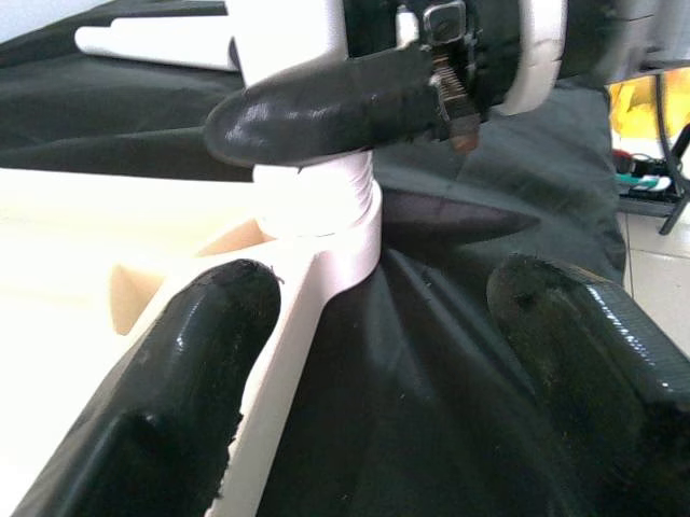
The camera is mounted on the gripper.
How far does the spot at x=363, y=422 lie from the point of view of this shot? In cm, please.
16.5 centimetres
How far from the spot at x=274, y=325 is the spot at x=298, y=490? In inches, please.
3.3 inches
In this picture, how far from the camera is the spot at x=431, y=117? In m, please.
0.128 metres
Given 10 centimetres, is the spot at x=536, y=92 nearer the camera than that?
nope
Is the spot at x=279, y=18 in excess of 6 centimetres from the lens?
yep
